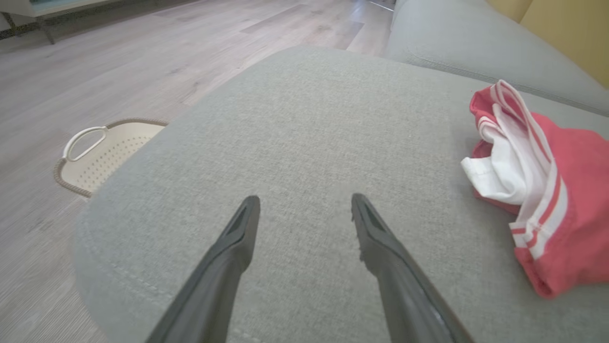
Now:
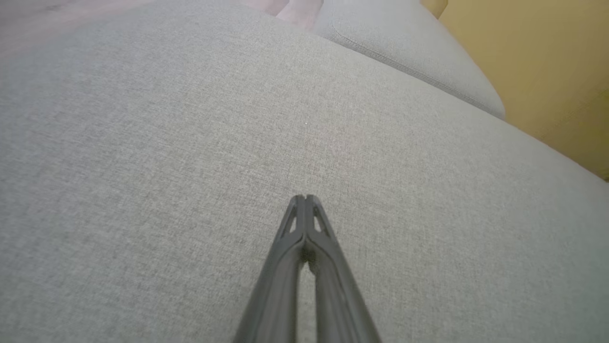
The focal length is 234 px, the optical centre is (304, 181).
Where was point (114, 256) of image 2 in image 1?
[291, 231]
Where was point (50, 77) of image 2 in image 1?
[224, 118]
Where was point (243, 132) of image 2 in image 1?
[361, 146]
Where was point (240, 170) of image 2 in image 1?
[365, 174]
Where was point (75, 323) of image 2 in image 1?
[272, 273]
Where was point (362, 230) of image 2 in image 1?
[477, 222]
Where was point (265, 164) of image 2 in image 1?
[383, 169]
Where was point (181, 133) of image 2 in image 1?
[317, 149]
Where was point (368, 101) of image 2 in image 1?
[462, 113]
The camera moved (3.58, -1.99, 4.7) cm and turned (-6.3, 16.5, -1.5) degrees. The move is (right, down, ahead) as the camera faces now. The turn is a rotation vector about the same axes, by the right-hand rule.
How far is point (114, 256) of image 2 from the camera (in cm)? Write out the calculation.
In image 1: (291, 231)
Lens distortion: too large to triangulate
Depth ≈ 11.0 cm
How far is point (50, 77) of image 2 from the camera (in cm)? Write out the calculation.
In image 1: (224, 118)
Lens distortion: too large to triangulate
Depth ≈ 15.7 cm
